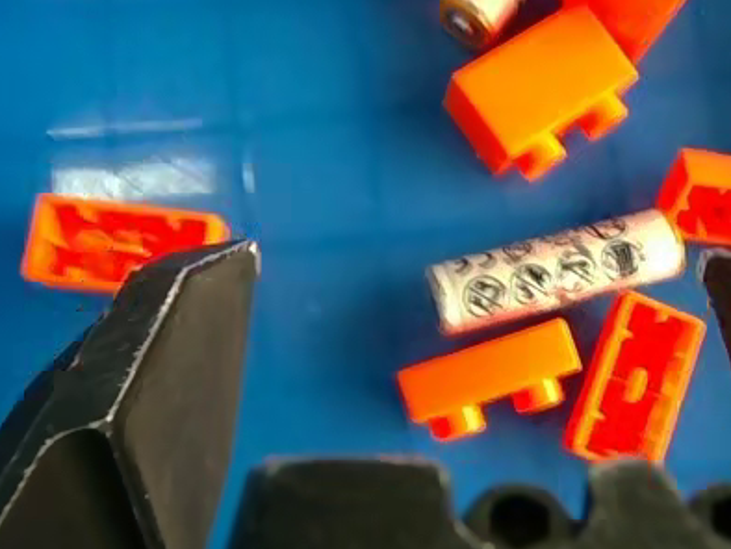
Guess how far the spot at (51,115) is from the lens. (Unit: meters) Roughly 0.147 meters
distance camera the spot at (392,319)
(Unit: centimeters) Roughly 14.3 centimeters
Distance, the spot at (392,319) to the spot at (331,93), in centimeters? Roughly 4.8 centimeters
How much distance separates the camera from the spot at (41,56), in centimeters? Roughly 14.9 centimeters
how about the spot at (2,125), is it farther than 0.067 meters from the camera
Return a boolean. True
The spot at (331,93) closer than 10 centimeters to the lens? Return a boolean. False
